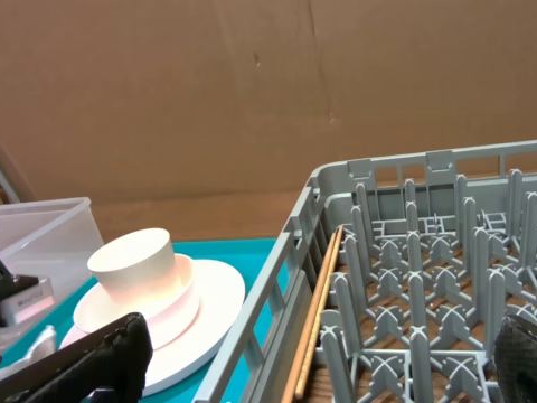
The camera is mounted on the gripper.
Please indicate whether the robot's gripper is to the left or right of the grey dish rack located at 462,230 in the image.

Left

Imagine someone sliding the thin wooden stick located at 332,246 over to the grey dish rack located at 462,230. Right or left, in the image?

Right

